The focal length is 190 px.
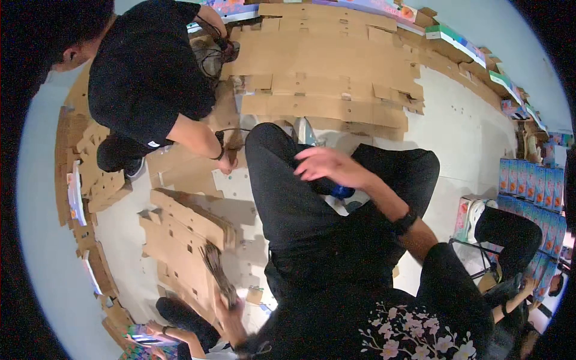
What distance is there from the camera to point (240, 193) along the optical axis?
80.1 cm

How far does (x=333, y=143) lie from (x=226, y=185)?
500 millimetres

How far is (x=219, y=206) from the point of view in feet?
2.617

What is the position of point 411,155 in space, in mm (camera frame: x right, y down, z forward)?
(409, -125, 570)

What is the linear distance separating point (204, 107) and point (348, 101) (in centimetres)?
61.3

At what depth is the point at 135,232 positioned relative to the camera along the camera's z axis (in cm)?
85.8

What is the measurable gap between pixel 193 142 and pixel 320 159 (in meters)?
0.310

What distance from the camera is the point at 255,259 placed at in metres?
0.845

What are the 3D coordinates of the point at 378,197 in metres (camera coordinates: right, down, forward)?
(0.164, 0.014, 0.352)

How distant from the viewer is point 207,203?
0.792 meters

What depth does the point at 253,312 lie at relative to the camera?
34.07 inches

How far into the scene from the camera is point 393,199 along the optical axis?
1.117ft

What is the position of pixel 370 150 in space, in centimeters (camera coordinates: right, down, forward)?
(28.6, -15.9, 68.4)

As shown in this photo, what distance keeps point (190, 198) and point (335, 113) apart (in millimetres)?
756

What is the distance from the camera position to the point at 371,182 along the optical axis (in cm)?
35.1

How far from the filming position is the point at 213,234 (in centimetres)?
58.9
